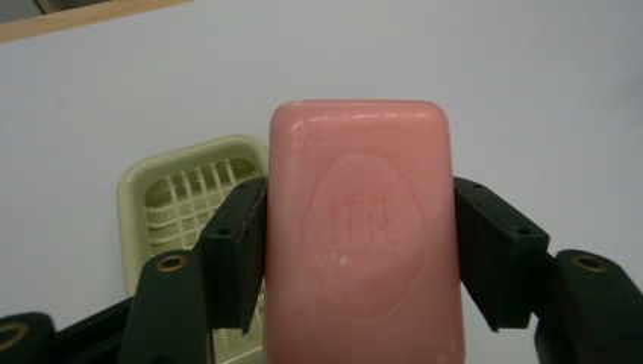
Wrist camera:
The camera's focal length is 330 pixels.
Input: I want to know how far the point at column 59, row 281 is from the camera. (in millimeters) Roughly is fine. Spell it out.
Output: One hundred seventy-six millimetres
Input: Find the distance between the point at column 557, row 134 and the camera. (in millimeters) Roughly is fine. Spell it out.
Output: Two hundred fifty-four millimetres
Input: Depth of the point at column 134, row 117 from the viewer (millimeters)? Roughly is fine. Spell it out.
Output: Two hundred forty millimetres
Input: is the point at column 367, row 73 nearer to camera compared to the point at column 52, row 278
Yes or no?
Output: No
